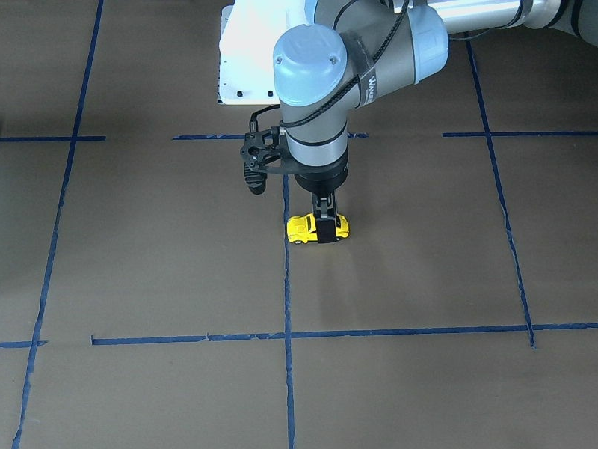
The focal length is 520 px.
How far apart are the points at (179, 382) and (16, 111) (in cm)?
63.5
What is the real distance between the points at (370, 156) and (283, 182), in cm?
17.4
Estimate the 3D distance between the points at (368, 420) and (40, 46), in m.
0.99
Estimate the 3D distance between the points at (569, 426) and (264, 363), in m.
0.48
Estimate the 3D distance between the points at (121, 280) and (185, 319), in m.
0.13
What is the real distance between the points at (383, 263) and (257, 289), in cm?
22.1
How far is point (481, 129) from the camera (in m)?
1.02
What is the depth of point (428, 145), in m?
1.00
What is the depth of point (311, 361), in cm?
81.7
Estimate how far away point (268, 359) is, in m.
0.82
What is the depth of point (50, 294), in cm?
84.6
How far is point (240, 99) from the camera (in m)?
1.02
